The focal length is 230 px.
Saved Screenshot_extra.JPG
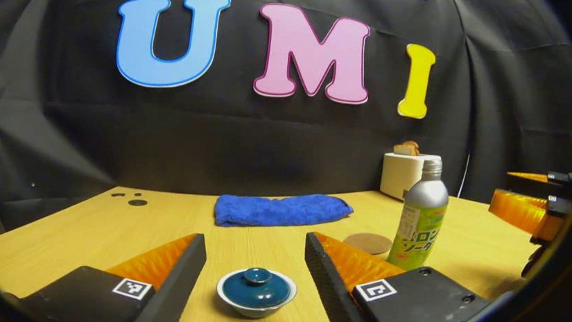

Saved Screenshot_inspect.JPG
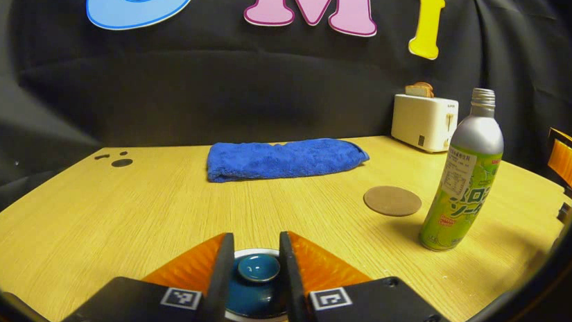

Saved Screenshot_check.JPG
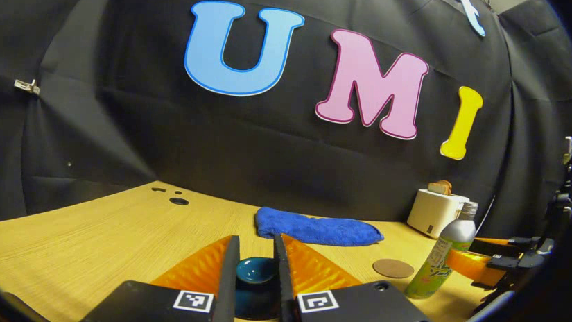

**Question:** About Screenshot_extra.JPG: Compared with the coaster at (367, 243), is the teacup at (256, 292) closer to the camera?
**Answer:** Yes.

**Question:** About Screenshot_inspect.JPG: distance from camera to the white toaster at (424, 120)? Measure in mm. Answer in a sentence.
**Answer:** The white toaster at (424, 120) has a depth from the camera of 498mm.

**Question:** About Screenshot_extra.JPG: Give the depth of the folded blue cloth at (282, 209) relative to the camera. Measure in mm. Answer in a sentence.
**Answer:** The folded blue cloth at (282, 209) appears at a camera distance of 509mm.

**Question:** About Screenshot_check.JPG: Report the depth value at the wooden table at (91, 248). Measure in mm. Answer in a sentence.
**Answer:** Along the camera's viewing axis, the wooden table at (91, 248) is 196mm out.

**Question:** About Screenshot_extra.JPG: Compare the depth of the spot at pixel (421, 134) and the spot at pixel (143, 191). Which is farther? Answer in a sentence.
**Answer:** Between the spot at pixel (421, 134) and the spot at pixel (143, 191), the more distant from the lens is the spot at pixel (421, 134).

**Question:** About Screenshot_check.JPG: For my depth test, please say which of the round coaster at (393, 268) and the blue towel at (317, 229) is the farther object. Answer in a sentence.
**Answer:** Of the two, the round coaster at (393, 268) and the blue towel at (317, 229), the farther is the blue towel.

